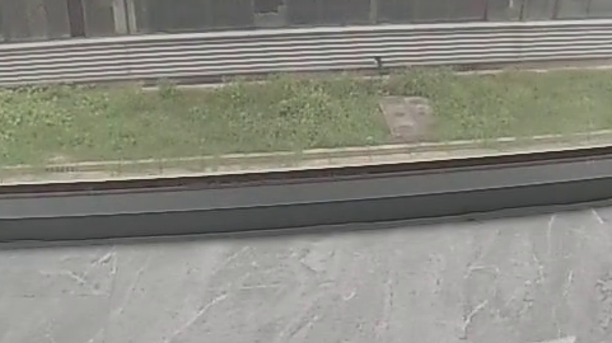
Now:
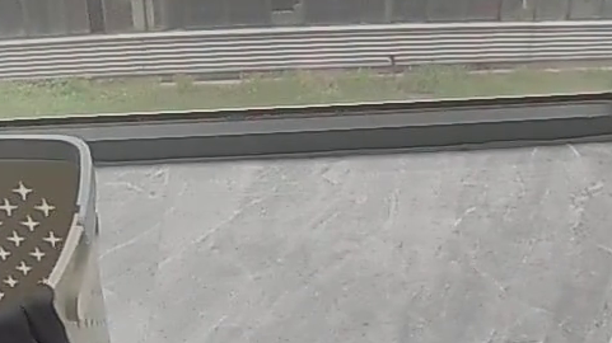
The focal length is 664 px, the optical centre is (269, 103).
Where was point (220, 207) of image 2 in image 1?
[178, 307]
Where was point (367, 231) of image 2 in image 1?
[355, 341]
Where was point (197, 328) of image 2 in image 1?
out of view
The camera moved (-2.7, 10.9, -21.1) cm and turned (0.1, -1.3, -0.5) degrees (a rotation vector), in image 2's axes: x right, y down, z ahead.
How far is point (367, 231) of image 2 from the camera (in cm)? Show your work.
Same point in image 1: (355, 341)
Lens distortion: too large to triangulate
Depth: about 104.5 cm
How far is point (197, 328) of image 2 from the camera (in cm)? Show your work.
Same point in image 1: out of view, so can't triangulate
Depth: about 86.1 cm
